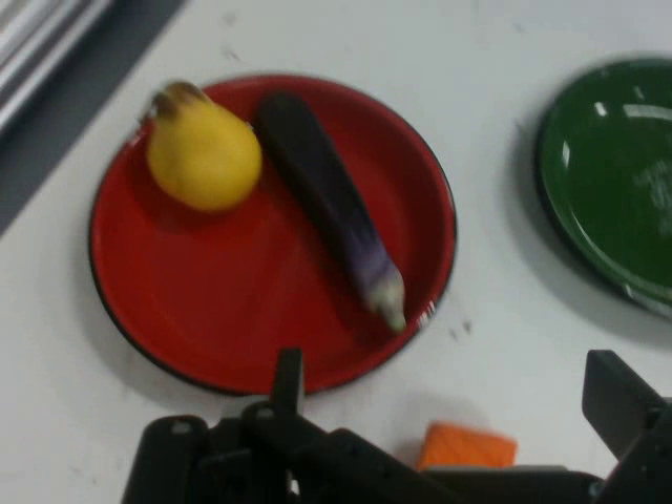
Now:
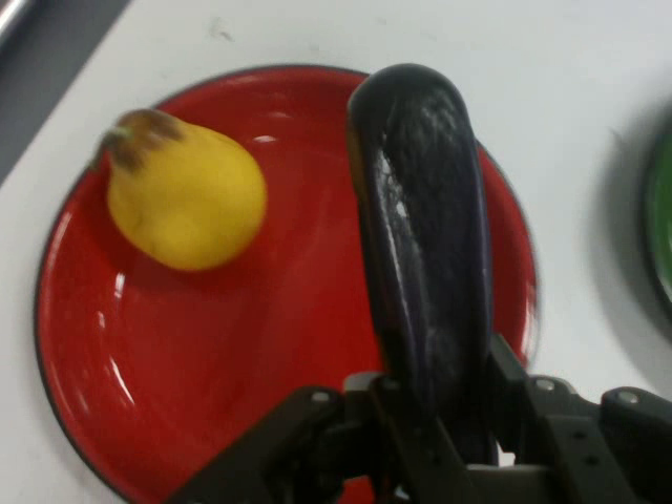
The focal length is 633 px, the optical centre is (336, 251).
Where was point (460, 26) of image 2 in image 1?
[410, 56]
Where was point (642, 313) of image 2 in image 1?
[545, 244]
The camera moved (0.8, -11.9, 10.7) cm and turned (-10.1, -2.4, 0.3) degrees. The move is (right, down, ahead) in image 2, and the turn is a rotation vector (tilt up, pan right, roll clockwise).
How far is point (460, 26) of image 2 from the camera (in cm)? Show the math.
Match in image 1: (410, 56)
Lens distortion: small
Without the rotation = (410, 56) rotated by (10.1, 2.4, -0.3) degrees = (442, -77)
Parallax in y = -77 - 26 = -103 px
Pixels from centre = -77 - 251 = -328 px
Depth = (focal length · move down - pixels from centre · move ahead) / parallax = (633 · (-11.9) - (-328) · 10.7) / (-103) = (-7532.7 - (-3509.6)) / (-103) = -4023.1 / (-103) = 39.1 cm
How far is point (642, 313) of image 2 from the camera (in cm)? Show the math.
Match in image 1: (545, 244)
Lens distortion: small
Without the rotation = (545, 244) rotated by (10.1, 2.4, -0.3) degrees = (579, 129)
Parallax in y = 129 - 313 = -184 px
Pixels from centre = 129 - 251 = -122 px
Depth = (focal length · move down - pixels from centre · move ahead) / parallax = (633 · (-11.9) - (-122) · 10.7) / (-184) = (-7532.7 - (-1305.4)) / (-184) = -6227.3 / (-184) = 33.8 cm
